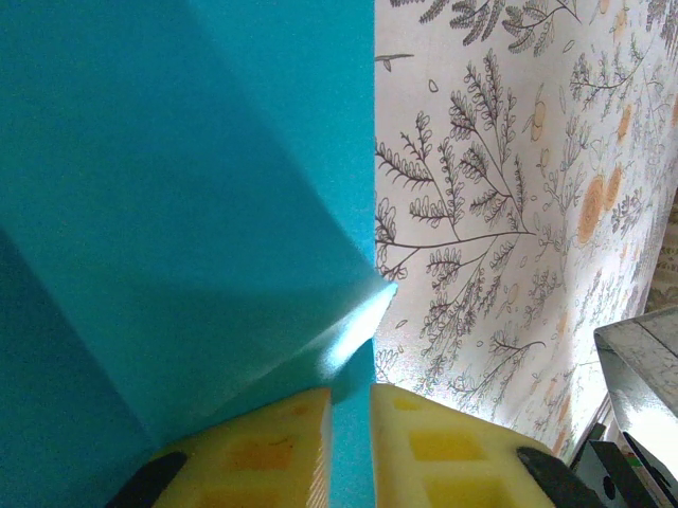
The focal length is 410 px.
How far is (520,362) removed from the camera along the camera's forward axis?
7.82 inches

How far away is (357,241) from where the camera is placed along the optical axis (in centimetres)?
8.7

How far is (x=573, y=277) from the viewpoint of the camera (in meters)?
0.234

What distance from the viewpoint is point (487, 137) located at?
122mm

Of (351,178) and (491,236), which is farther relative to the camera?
(491,236)

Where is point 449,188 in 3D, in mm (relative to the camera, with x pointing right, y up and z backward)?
(29, 18, -114)

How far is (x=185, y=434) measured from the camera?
0.068 m

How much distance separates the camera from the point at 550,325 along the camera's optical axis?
0.729 ft

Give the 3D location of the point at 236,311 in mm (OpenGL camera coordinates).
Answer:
(-18, -10, -69)

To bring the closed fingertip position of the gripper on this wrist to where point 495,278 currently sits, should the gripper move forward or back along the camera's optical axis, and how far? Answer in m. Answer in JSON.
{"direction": "forward", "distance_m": 0.058}

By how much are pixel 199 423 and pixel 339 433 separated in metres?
0.041

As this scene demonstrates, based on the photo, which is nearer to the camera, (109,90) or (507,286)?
(109,90)

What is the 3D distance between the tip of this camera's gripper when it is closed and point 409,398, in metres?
0.017

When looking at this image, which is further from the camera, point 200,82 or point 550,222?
point 550,222

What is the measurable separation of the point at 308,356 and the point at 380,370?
0.109ft

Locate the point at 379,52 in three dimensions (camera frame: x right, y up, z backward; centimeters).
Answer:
(0.7, 4.1, -8.2)

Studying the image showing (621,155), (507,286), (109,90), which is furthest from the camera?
(621,155)

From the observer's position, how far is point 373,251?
3.59 inches

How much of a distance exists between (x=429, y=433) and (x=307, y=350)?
1.09 inches

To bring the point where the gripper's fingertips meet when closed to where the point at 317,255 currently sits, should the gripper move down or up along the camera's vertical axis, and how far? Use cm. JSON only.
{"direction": "up", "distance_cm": 3.4}

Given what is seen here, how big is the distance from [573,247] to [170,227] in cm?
21.8

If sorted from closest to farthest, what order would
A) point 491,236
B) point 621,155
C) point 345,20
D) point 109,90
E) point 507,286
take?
point 109,90 → point 345,20 → point 491,236 → point 507,286 → point 621,155

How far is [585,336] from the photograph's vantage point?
29.8 cm

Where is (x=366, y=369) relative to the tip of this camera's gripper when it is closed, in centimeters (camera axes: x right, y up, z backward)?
(0.4, 0.6, -0.6)

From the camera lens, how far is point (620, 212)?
0.923ft

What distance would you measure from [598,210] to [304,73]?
23.0 cm

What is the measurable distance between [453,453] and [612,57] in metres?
0.204
